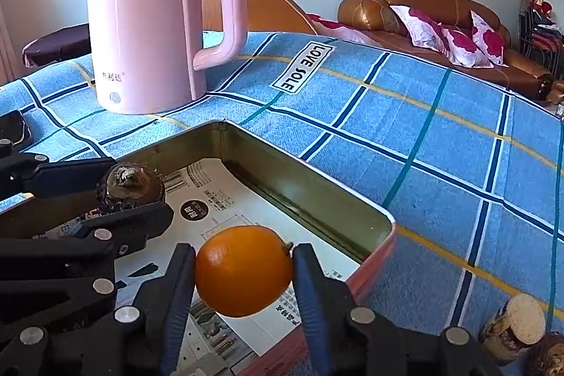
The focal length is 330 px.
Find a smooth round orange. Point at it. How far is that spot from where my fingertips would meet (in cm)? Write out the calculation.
Where the fingertips would meet: pixel (243, 258), depth ≈ 12.9 cm
Smooth round orange: pixel (244, 268), depth ≈ 10.7 cm
Ahead = object depth - fingertip depth = 10.7 - 12.9 = -2.2 cm
Right of the fingertips ≈ 0.0 cm
Down from the fingertips ≈ -0.3 cm
Total distance = √(ahead² + right² + down²) = √((-2.2)² + 0.0² + (-0.3)²) = 2.2 cm
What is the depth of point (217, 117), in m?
0.330
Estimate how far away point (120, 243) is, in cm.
12.6
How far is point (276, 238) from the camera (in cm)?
11.8
